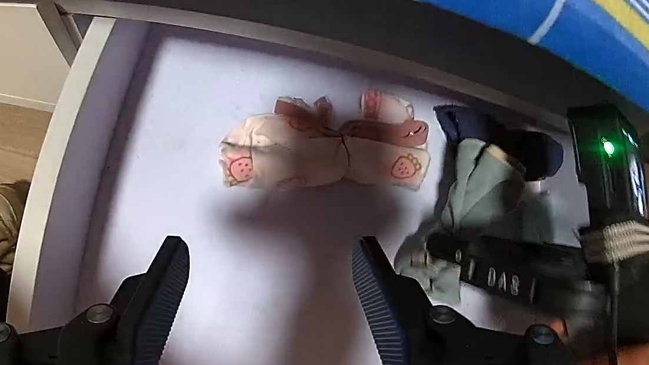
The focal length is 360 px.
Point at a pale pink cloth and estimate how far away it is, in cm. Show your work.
Position in the image: (289, 146)
Edges: (324, 184), (325, 96)
Size in the image = sqrt((325 - 324)^2 + (184 - 96)^2) = 88 px
Real size: about 6.1 cm
Distance = focal length * real size / size in the image = 360 * 6.1 / 88 = 25.0 cm
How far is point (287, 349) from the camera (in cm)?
22.5
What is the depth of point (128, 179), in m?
0.246
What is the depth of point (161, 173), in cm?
25.1
